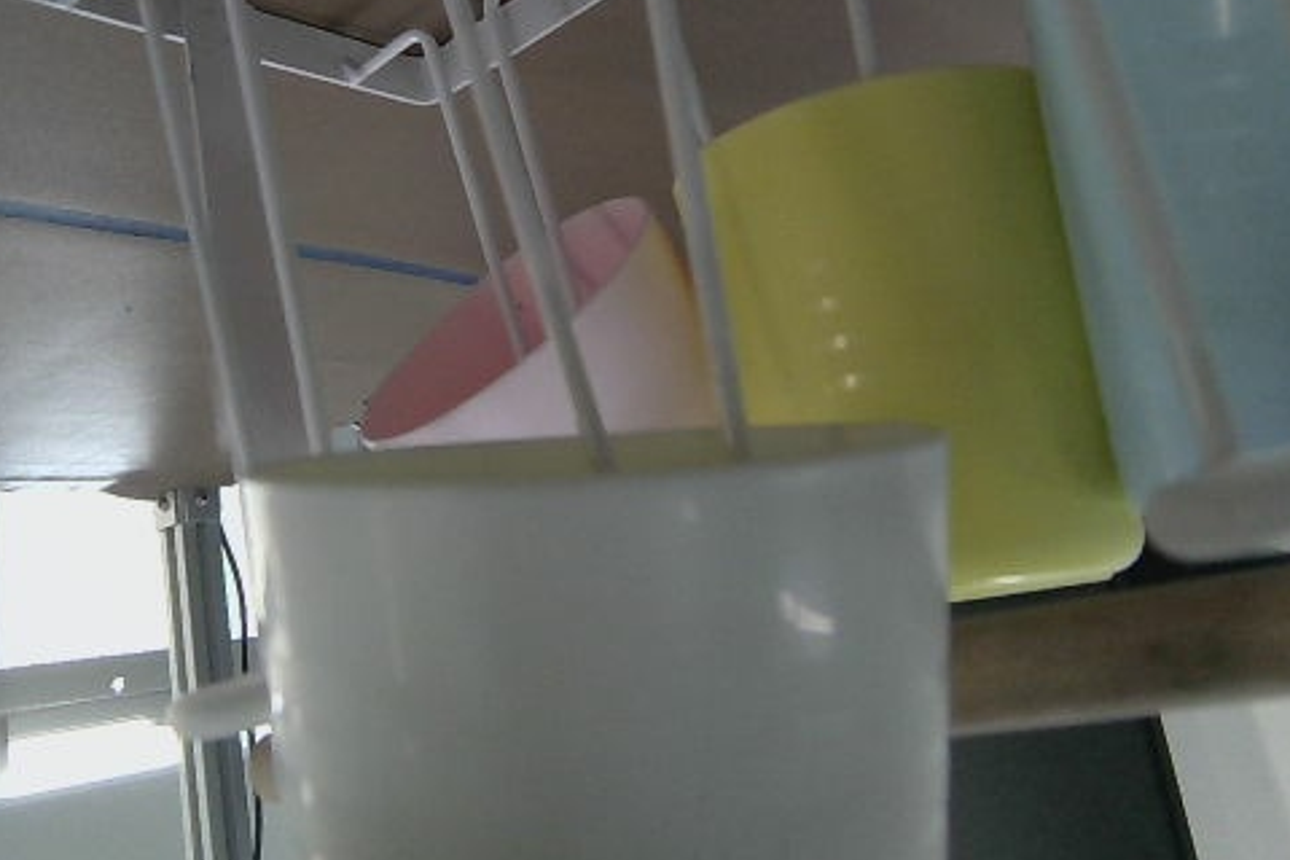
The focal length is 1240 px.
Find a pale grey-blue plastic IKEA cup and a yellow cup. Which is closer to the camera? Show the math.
Pale grey-blue plastic IKEA cup: at (1261, 229), depth ≈ 16.0 cm
Yellow cup: at (890, 237), depth ≈ 20.1 cm
Compare the depths: 16.0 < 20.1
Answer: pale grey-blue plastic IKEA cup
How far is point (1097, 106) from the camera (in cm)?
11.6
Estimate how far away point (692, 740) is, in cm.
9.1
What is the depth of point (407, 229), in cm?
45.7
